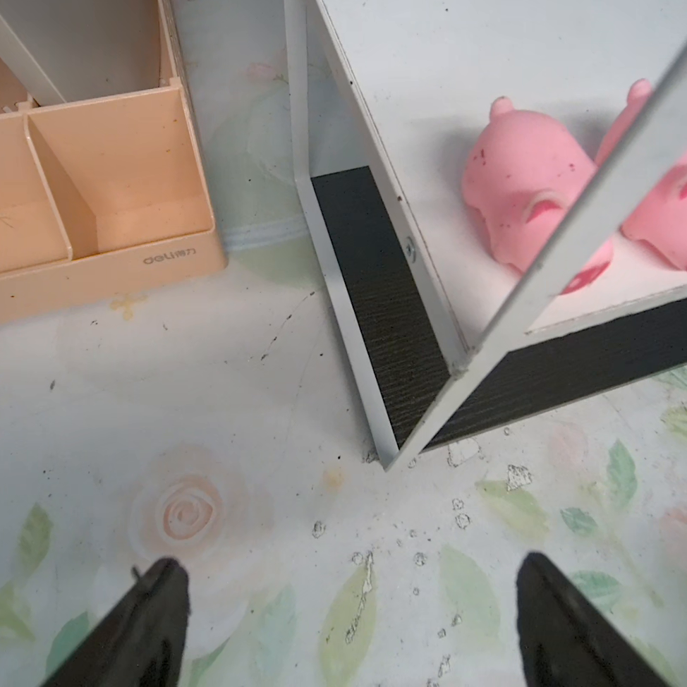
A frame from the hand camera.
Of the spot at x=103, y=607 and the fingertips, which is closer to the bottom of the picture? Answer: The spot at x=103, y=607.
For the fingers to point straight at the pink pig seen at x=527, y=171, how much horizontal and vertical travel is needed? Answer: 44mm to the right; 61mm up.
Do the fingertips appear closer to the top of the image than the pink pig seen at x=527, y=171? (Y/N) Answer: N.
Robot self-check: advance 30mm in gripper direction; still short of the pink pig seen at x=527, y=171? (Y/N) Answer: Y.
